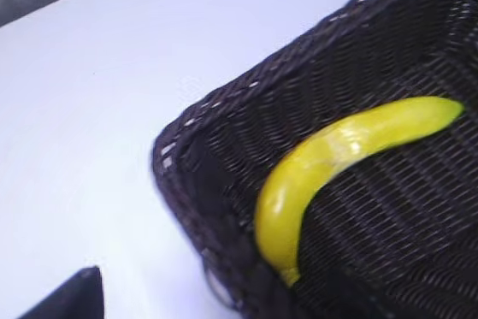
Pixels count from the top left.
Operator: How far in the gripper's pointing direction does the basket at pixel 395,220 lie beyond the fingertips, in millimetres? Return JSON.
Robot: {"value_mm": 180}
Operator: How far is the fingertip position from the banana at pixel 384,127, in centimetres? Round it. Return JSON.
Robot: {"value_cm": 22}
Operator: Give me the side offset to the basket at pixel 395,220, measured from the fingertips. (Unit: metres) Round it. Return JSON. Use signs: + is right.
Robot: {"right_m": 0.13}
